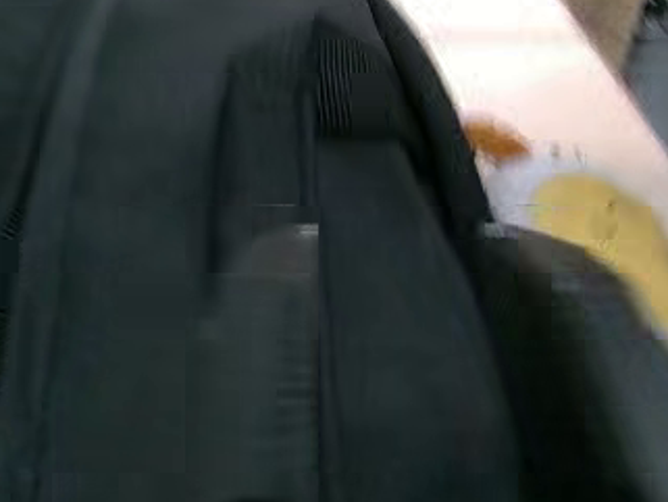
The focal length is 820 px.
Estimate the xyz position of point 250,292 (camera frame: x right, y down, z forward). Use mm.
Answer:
(-8, 4, 80)

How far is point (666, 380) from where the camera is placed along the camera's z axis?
67 mm

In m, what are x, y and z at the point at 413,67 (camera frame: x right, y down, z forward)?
(0.015, -0.036, 0.158)

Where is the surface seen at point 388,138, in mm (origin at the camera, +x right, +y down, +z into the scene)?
(9, -20, 141)

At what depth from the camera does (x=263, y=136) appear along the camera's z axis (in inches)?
5.38

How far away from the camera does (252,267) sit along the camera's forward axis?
0.084m

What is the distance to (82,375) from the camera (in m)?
0.114

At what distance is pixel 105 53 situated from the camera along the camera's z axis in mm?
169

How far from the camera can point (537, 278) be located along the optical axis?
3.05 inches

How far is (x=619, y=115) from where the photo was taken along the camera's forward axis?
0.830 feet

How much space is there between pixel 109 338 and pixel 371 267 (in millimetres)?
39

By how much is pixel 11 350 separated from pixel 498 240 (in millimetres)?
70

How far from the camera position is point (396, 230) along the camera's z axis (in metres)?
0.127

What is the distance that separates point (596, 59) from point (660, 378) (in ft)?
0.763

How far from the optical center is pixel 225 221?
12.8 centimetres
